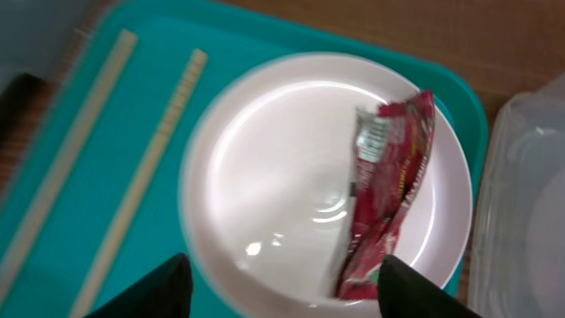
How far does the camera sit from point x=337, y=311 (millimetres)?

195

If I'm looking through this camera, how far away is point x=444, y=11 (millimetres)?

255

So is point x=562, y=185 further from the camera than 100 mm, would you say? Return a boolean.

True

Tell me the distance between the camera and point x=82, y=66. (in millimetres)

243

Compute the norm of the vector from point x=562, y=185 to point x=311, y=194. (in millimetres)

176

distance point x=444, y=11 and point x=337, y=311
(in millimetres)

249

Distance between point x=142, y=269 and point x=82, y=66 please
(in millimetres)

165

